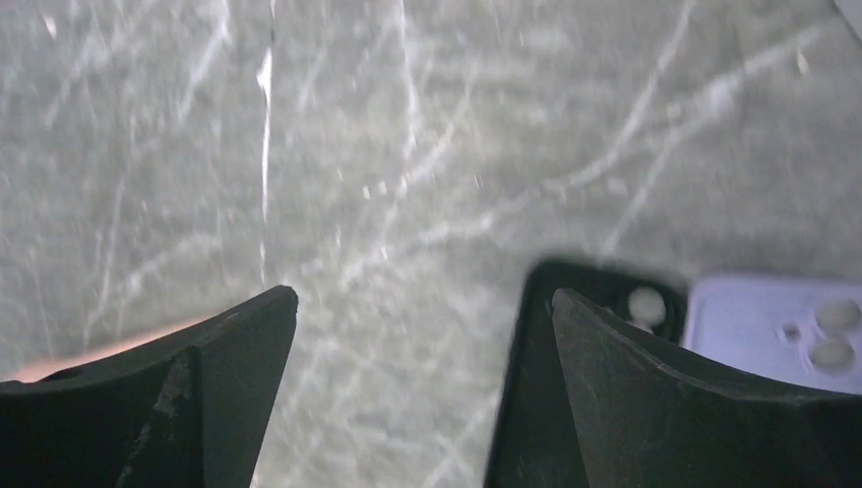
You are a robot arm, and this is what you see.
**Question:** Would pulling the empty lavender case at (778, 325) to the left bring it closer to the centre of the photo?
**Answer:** Yes

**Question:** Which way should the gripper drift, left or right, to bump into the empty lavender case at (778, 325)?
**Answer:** Right

